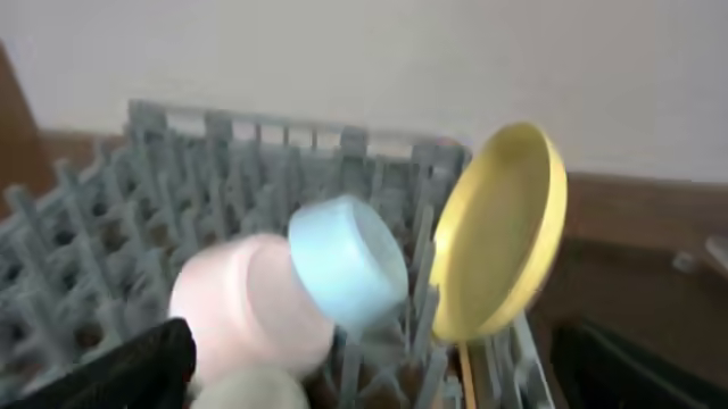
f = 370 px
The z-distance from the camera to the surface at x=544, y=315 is fifteen inches.
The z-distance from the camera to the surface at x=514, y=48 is twenty-two inches.
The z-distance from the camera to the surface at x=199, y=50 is twenty-two inches.
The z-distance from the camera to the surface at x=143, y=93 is twenty-four inches.
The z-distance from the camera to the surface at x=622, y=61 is twenty-two inches.
